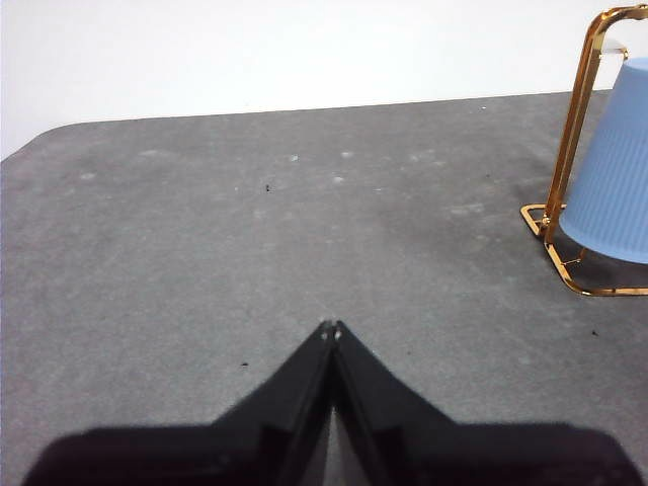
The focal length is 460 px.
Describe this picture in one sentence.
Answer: A dark gripper points out over a mostly empty gray surface, with a light blue ribbed cup on a gold wire rack at the right edge.
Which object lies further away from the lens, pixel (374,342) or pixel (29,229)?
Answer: pixel (29,229)
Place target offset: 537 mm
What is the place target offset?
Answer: The place target offset is 537 mm.
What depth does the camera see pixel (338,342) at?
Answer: about 11.4 centimetres
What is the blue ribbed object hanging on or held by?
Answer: A gold wire rack
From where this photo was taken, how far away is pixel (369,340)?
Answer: about 29.8 centimetres
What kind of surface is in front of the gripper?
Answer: It is a flat, dark gray surface with a few small specks and pale marks.
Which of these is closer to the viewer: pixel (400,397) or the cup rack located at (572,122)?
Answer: pixel (400,397)
